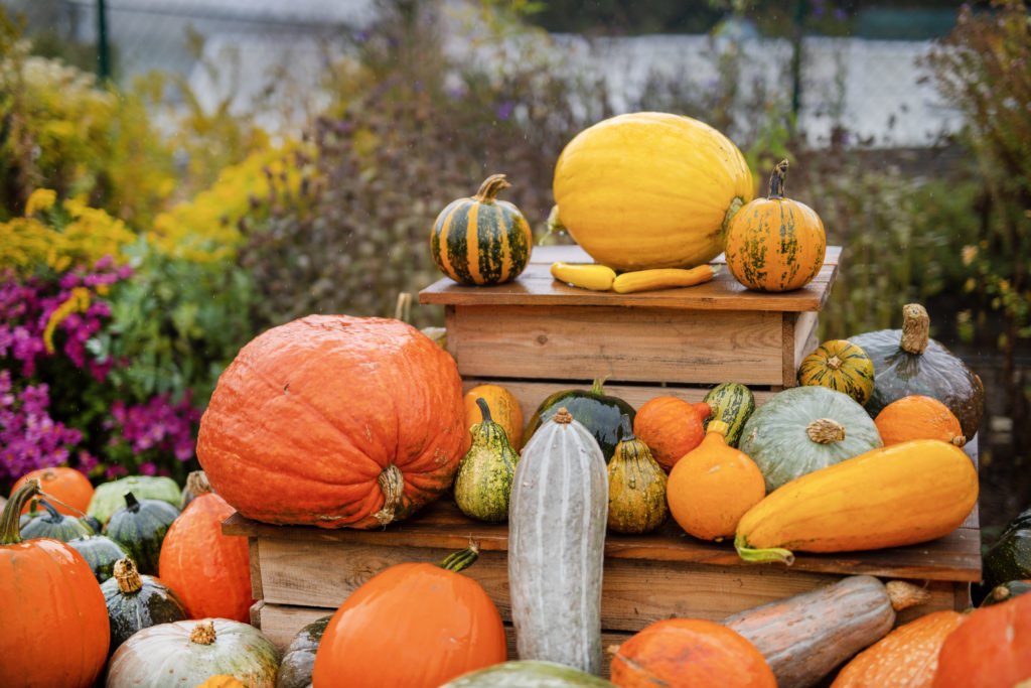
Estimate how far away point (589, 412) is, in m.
2.391
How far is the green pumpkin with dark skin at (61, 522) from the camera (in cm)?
273.4
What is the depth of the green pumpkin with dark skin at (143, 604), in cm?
243.8
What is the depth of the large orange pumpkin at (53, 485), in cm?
328.3
